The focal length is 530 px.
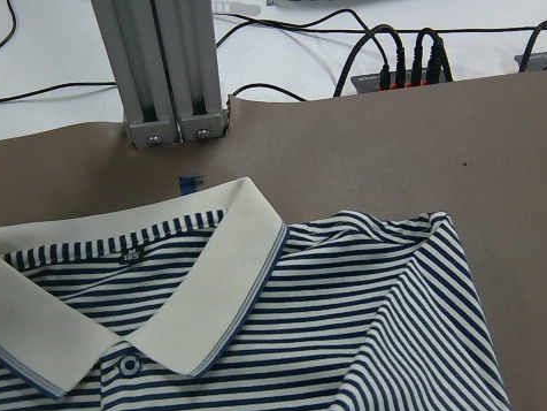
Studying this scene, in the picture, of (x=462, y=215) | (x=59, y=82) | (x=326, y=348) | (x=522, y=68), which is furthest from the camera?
(x=59, y=82)

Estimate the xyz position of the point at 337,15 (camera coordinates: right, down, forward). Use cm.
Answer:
(7.4, -22.1, 62.2)

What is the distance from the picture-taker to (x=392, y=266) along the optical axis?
1.028ft

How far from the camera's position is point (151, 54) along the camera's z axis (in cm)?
30.2

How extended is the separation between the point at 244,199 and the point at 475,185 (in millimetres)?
153

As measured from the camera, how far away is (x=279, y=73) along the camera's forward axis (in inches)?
22.32

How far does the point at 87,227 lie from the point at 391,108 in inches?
8.88

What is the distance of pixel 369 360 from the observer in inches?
10.72

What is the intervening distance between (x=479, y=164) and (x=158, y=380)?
0.810 ft

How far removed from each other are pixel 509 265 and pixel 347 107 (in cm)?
15.5

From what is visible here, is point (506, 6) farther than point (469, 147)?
Yes

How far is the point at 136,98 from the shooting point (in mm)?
325

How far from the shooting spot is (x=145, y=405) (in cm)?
26.3

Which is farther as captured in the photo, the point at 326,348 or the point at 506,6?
the point at 506,6

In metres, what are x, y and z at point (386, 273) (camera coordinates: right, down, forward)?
(0.066, 0.040, 0.311)

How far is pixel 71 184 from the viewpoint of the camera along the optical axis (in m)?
0.346

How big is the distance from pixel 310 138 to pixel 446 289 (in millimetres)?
139

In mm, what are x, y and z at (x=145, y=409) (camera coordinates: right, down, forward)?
(-64, 101, 262)

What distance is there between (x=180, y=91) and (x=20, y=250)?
13.3 cm

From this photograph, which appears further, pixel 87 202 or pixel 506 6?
pixel 506 6

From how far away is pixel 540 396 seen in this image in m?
0.273

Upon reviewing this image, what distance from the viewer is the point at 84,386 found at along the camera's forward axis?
270 millimetres

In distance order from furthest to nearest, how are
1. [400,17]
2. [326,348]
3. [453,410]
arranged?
1. [400,17]
2. [326,348]
3. [453,410]
